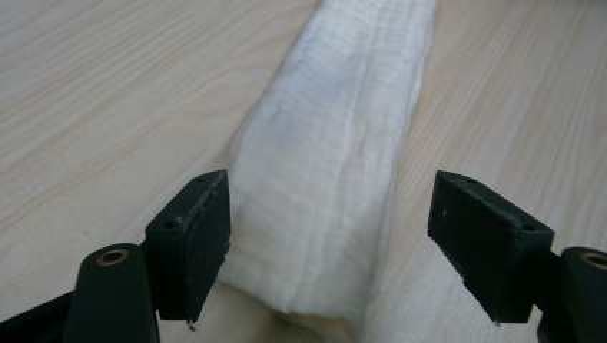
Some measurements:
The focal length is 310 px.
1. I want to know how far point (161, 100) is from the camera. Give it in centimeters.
It's about 16.1 centimeters away.
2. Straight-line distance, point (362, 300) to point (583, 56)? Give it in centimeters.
Close to 22.4 centimeters.
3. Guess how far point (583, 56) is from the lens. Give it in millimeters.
207 millimeters from the camera.
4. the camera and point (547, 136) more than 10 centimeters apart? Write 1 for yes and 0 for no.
1
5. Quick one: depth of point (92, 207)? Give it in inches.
I'd say 5.2 inches.
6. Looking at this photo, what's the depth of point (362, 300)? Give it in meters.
Looks like 0.126 meters.
